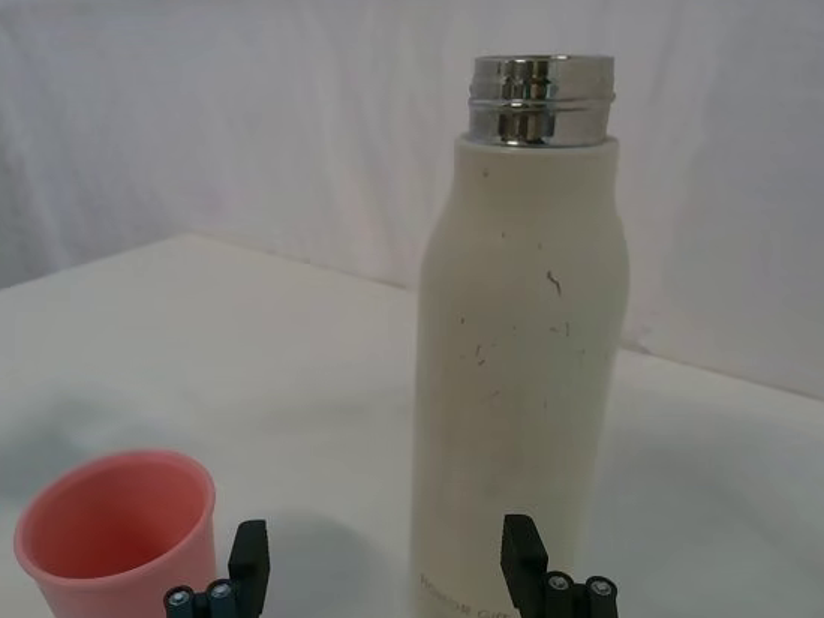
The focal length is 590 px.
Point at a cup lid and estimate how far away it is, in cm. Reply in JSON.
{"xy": [126, 552], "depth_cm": 24.9}
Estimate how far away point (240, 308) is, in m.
0.594
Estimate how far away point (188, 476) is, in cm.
23.0
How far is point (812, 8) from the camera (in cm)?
32.8
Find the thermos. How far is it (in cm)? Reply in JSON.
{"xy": [519, 395], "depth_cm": 17.1}
